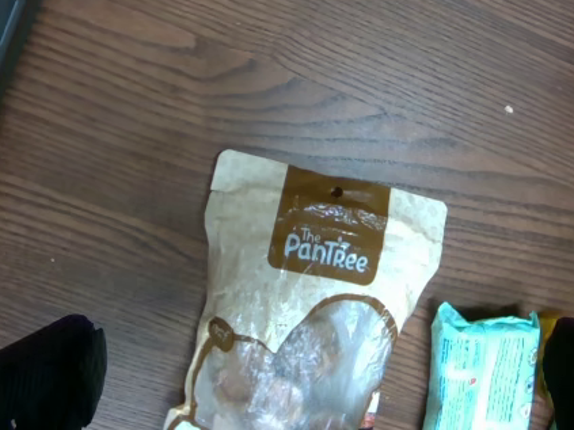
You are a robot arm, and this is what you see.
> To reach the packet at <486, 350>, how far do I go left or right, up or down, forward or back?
Right 11.6 cm / down 15.2 cm / forward 14.2 cm
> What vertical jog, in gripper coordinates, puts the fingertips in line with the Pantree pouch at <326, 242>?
Down 7.7 cm
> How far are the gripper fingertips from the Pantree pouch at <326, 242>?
17.5 cm
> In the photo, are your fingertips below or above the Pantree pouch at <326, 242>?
Below
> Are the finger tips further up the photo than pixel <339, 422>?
Yes
